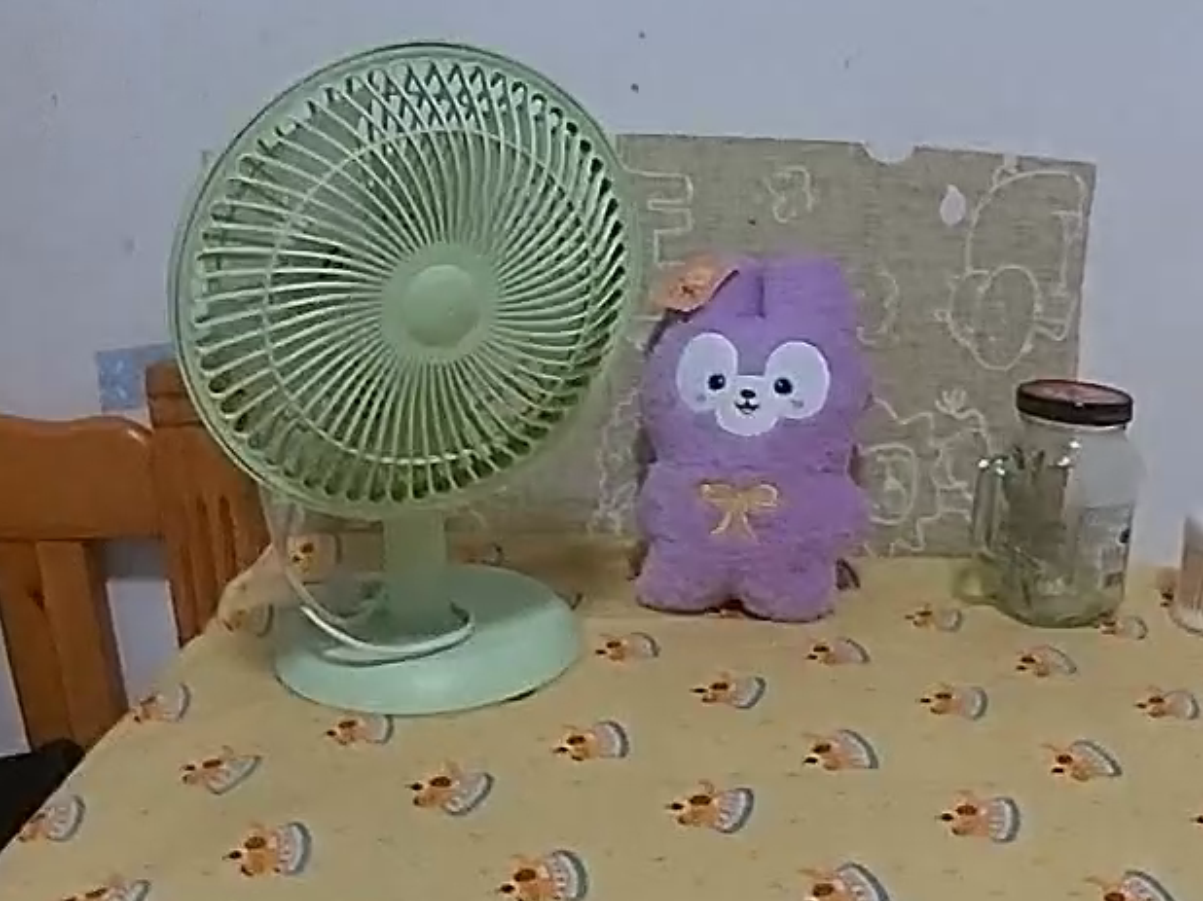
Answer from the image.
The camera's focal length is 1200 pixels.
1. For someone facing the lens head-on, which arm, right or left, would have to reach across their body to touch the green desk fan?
Left
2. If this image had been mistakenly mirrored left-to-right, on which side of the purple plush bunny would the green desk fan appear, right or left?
Right
